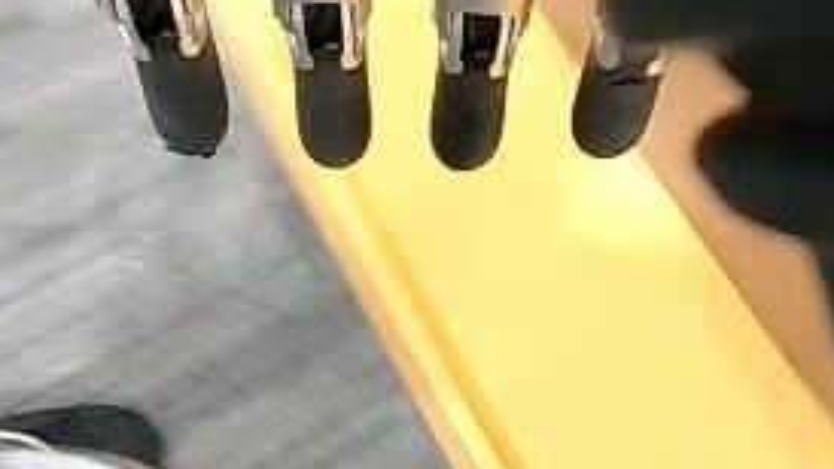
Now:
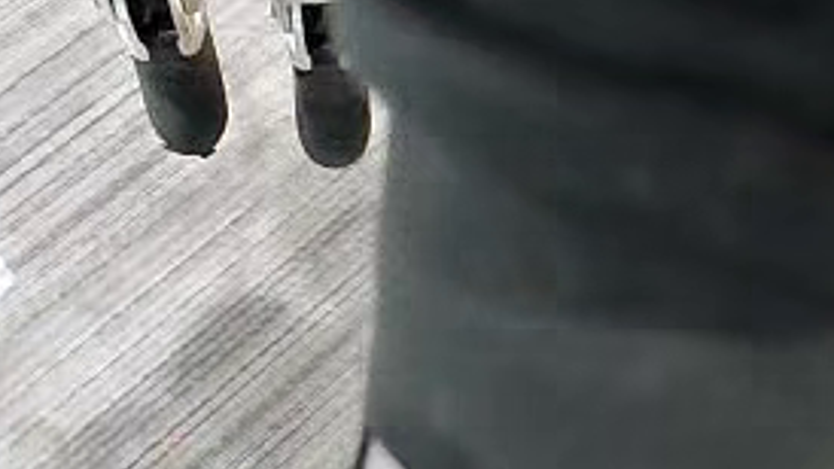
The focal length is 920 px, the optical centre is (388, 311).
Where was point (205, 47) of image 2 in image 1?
on the gripper
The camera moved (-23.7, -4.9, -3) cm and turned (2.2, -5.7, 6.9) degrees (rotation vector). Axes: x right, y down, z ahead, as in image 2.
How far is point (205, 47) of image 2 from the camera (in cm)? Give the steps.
Same point in image 1: it moves with the camera, so can't triangulate
Depth ~ 14.7 cm
